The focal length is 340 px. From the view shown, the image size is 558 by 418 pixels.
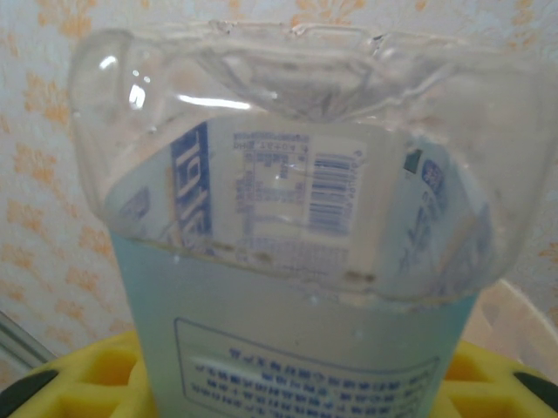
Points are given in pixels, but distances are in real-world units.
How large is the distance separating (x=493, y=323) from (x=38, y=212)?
513 mm

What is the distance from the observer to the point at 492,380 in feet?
0.198

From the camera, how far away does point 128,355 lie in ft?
0.231

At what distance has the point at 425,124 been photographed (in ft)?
1.042

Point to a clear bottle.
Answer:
[296,261]

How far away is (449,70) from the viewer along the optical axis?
290 millimetres

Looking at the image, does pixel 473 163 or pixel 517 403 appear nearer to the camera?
pixel 517 403

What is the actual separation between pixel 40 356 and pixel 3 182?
399 mm

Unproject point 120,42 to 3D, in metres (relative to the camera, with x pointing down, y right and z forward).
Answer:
(-0.146, -0.144, 0.301)

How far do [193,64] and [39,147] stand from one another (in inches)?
8.47

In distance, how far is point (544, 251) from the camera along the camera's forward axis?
0.388 metres

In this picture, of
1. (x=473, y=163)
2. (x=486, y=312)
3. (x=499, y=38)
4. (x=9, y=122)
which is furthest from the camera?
(x=9, y=122)

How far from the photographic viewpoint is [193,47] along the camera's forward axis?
297 mm

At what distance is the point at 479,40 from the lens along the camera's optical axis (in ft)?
0.893

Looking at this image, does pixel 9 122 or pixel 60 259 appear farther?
pixel 60 259

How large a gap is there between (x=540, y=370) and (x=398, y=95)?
0.747ft

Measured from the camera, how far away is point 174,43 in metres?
0.296

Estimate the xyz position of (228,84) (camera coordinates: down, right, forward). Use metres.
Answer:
(-0.113, -0.049, 0.313)
